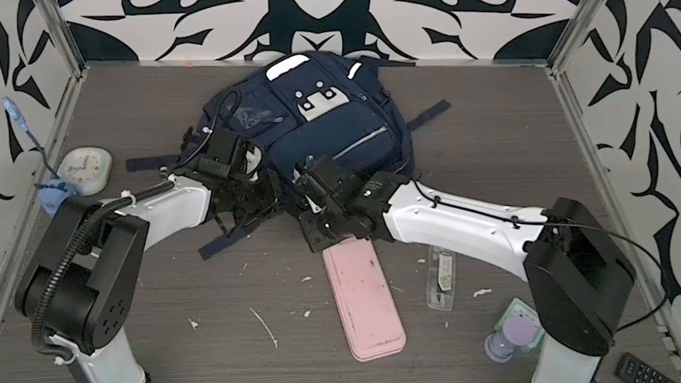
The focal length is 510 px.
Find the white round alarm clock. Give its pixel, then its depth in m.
(89, 169), 1.011 m
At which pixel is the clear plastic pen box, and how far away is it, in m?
(441, 263), 0.906 m
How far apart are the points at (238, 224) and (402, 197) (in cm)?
34.8
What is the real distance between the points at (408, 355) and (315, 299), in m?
0.174
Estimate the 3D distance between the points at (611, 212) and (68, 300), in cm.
103.0
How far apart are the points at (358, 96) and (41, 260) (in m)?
0.750
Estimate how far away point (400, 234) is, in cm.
61.8
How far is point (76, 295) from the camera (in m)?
0.474
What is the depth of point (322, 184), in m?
0.698
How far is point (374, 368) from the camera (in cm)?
81.1
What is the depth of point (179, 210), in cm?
63.2
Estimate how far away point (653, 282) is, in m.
0.957
